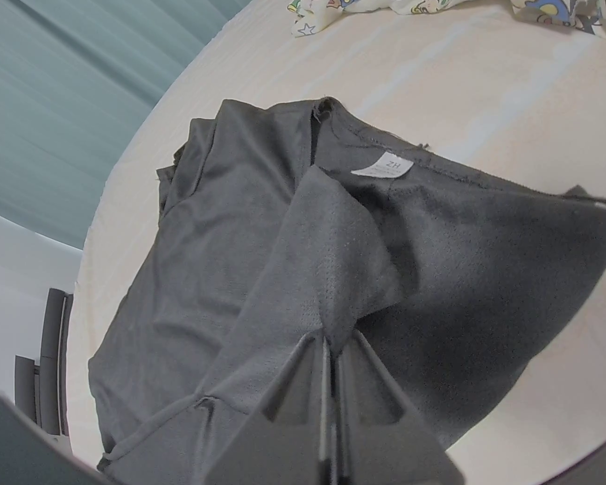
Pixel [475, 136] is at a depth of 10.1 cm.
Pixel [532, 281] is at a depth of 7.0 cm.
Pixel [174, 38] is at a depth of 94.6 cm.
Pixel [401, 30] is at a depth of 15.2 cm.
Pixel [477, 125] is at a depth of 10.1 cm.
